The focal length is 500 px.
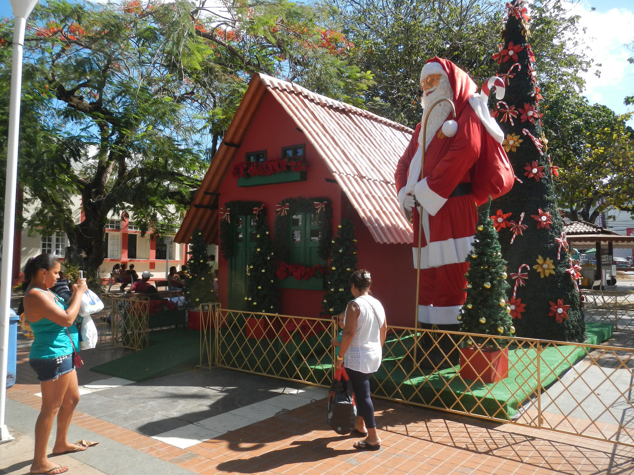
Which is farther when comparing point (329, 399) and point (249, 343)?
point (249, 343)

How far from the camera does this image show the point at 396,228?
934 cm

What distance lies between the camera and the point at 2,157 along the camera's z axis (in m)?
12.3

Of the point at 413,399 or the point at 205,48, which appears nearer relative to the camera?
the point at 413,399

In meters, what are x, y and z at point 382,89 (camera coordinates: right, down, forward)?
(2.98, -6.74, 22.58)

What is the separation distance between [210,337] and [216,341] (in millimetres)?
286

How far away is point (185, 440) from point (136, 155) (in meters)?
12.2

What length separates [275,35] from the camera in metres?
17.7

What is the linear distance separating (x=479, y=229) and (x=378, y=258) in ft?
11.0

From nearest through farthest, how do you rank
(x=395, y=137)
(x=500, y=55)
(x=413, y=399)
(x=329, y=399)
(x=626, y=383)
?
(x=329, y=399) < (x=413, y=399) < (x=626, y=383) < (x=500, y=55) < (x=395, y=137)

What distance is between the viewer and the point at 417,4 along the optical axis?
21859 mm

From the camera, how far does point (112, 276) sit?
2562 centimetres

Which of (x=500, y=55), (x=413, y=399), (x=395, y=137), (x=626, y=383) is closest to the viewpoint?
(x=413, y=399)

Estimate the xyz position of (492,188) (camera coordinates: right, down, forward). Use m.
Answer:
(2.64, -0.74, 7.50)

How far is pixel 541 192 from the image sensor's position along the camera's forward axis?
32.6ft

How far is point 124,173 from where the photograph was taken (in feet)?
57.2

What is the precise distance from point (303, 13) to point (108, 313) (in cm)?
1213

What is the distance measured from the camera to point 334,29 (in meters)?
20.8

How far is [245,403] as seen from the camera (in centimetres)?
695

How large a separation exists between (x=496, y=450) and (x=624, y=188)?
16367 millimetres

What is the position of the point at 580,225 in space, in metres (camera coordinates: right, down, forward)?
(10.66, -0.49, 20.16)

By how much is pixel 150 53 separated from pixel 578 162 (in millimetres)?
18993

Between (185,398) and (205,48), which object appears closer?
(185,398)
